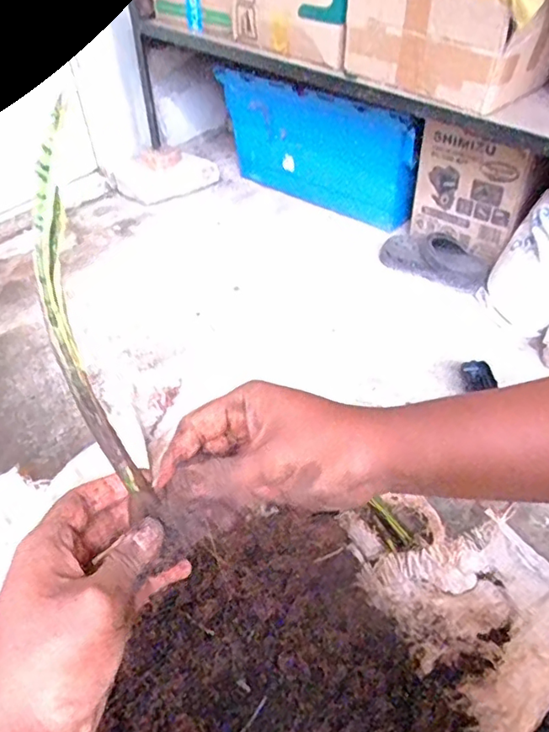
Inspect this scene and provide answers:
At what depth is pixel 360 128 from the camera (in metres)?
1.245

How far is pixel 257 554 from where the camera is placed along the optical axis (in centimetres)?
76.6

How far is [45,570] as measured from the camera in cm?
28.6

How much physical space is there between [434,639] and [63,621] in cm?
57.5

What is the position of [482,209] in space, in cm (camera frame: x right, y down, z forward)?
(42.4, -31.8, 114.7)

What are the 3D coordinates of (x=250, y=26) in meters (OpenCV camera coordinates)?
(-0.049, -0.699, 1.158)

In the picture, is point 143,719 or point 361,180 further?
point 361,180

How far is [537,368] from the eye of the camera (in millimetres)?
1012

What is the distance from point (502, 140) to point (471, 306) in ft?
1.020

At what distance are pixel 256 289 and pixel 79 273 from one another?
1.324ft

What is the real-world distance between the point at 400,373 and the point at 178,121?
1075 mm

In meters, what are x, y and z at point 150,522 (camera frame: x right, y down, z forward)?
(-0.071, 0.089, 0.322)

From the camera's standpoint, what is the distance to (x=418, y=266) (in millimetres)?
1194

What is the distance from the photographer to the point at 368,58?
1.027 meters

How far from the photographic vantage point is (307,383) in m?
1.069

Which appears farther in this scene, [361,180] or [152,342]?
[361,180]

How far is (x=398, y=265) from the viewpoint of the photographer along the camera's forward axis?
122.4cm

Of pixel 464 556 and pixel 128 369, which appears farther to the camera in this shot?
pixel 128 369

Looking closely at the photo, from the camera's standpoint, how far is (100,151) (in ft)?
4.982

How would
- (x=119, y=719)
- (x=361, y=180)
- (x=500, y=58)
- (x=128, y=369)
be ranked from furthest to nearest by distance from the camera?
1. (x=361, y=180)
2. (x=128, y=369)
3. (x=500, y=58)
4. (x=119, y=719)

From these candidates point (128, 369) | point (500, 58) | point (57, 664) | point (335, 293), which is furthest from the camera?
point (335, 293)

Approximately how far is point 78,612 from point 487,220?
1.112 m

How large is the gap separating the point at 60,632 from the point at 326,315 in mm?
968
